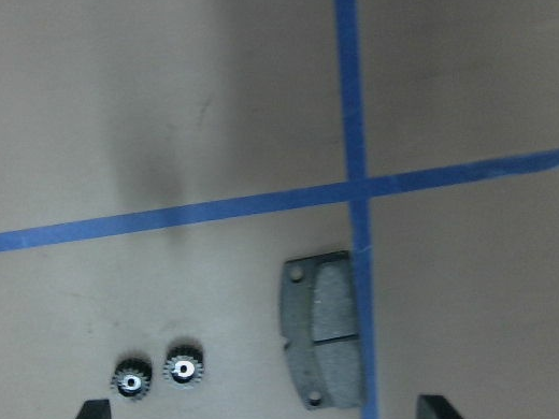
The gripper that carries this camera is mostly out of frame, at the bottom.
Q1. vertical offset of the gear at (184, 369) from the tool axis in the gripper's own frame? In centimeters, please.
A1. down 3 cm

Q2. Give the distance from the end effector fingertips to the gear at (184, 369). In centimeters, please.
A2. about 12 cm

